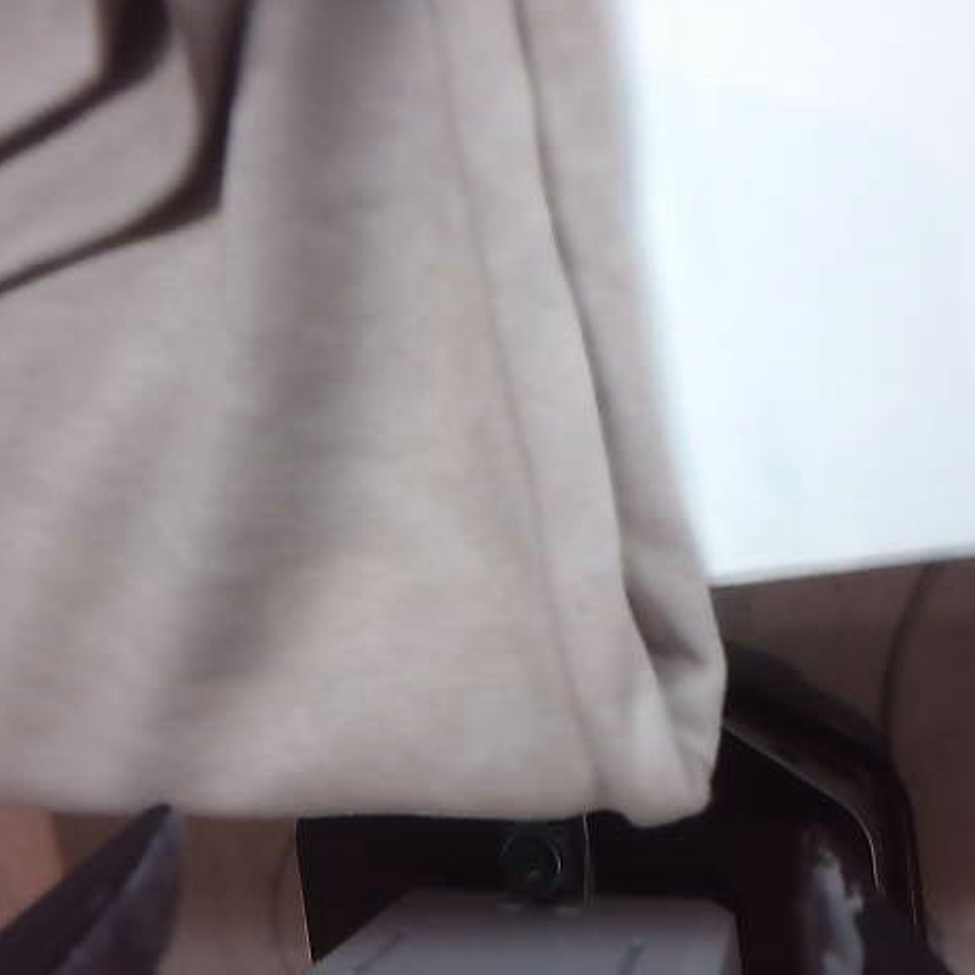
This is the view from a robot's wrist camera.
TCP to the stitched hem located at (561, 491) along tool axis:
4.0 centimetres
